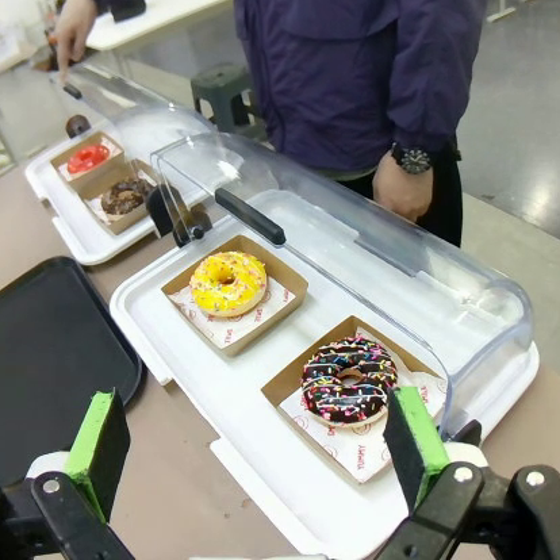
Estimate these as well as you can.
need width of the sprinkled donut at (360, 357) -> ~3.6 inches
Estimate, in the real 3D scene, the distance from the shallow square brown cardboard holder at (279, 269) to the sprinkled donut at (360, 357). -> ~7.0 inches
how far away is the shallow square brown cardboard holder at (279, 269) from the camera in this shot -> ~23.8 inches
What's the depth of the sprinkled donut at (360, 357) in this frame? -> ~18.4 inches
